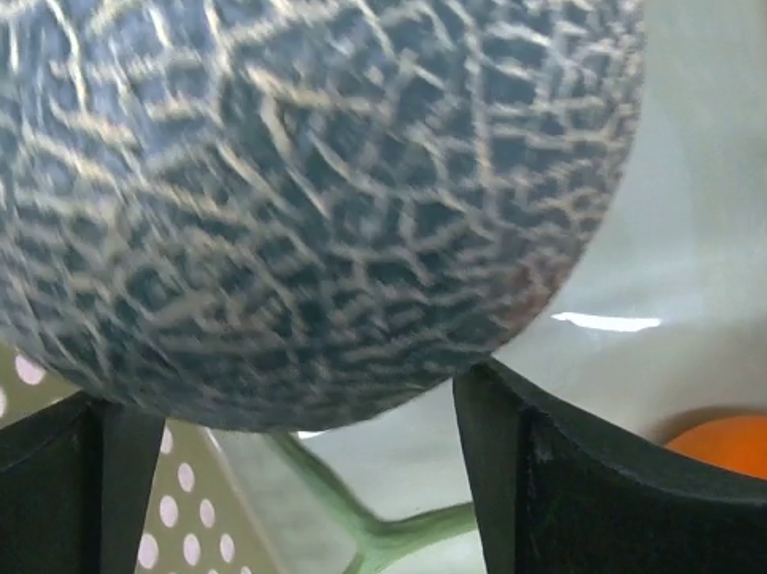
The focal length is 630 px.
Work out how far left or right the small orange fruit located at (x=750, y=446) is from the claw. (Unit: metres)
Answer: 0.112 to the right
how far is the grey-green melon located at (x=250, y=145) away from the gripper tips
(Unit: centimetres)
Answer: 9.3
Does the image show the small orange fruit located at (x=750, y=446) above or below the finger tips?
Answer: below
